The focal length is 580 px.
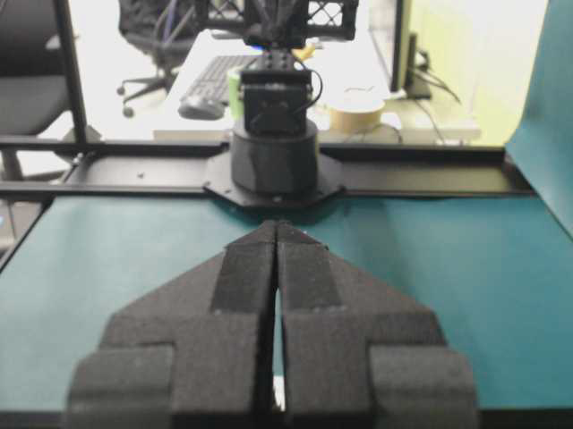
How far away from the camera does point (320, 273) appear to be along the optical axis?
0.361 ft

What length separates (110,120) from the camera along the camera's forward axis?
2.90 m

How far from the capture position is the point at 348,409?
78 millimetres

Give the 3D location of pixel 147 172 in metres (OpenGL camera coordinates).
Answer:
(-0.183, 0.069, -0.783)

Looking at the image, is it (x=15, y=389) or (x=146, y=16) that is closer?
(x=15, y=389)

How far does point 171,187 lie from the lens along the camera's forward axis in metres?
0.73

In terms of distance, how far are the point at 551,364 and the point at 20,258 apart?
0.51m

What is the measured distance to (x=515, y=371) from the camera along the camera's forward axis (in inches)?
17.88

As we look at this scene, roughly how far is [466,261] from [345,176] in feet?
0.74

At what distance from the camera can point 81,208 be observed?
0.69 m

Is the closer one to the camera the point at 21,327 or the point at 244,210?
the point at 21,327

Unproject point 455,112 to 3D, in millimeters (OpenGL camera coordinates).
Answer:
(330, 213, -1117)

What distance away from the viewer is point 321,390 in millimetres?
79

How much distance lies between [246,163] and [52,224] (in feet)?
0.75

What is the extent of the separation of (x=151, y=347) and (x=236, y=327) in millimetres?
14

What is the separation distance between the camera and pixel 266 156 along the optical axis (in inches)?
25.53

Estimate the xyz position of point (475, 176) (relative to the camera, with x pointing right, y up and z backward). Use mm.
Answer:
(254, 61, -766)

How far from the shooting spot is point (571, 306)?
52.7cm

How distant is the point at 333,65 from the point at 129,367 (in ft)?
4.27

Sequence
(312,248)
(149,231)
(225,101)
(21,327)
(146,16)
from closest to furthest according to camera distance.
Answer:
(312,248) → (21,327) → (149,231) → (225,101) → (146,16)

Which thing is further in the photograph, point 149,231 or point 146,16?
point 146,16

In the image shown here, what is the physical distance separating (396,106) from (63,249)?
740 mm

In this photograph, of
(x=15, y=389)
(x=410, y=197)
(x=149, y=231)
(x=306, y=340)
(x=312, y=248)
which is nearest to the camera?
(x=306, y=340)
